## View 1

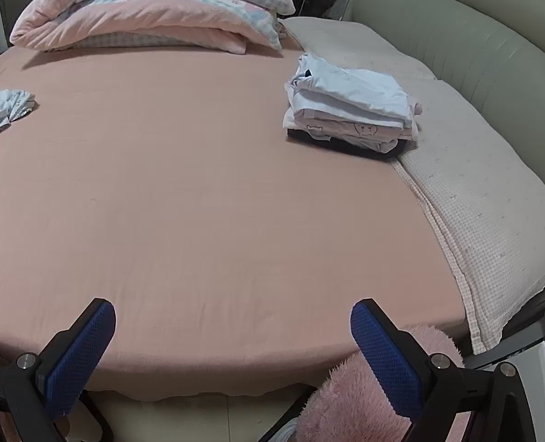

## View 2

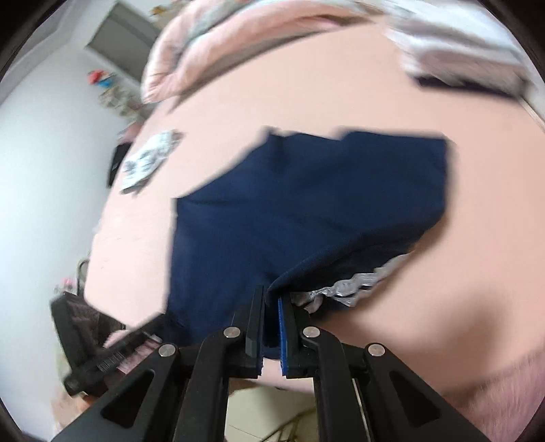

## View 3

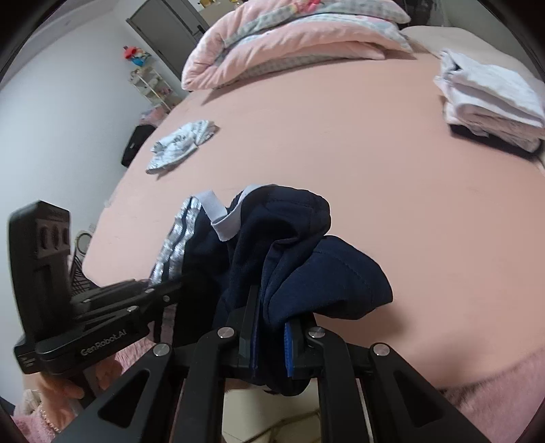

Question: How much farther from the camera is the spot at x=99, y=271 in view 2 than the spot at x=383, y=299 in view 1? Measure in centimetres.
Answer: 27.6 cm

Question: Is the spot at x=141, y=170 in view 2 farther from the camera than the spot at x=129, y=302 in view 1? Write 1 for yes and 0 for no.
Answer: 1

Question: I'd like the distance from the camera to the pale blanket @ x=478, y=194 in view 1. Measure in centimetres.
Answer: Roughly 43.1 cm

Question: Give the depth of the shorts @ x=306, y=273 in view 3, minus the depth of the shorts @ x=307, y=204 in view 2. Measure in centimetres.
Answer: -10.3 cm

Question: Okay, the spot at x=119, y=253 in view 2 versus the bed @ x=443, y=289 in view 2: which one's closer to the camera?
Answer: The bed @ x=443, y=289 in view 2

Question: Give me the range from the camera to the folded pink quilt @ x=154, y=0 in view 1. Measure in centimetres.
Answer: Roughly 61.9 cm

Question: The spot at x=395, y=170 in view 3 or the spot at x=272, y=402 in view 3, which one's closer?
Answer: The spot at x=272, y=402 in view 3

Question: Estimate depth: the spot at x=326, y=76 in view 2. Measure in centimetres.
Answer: Roughly 31.5 cm

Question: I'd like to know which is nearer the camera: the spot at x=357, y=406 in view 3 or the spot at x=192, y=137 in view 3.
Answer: The spot at x=357, y=406 in view 3

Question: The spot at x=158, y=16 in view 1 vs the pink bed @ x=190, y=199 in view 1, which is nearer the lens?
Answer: The pink bed @ x=190, y=199 in view 1

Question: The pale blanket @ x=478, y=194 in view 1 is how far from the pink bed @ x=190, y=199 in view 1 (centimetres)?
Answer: Roughly 50.3 cm

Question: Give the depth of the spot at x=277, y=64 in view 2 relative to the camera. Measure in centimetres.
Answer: Roughly 44.4 cm

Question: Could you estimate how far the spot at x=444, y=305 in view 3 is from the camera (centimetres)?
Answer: Roughly 16.2 cm

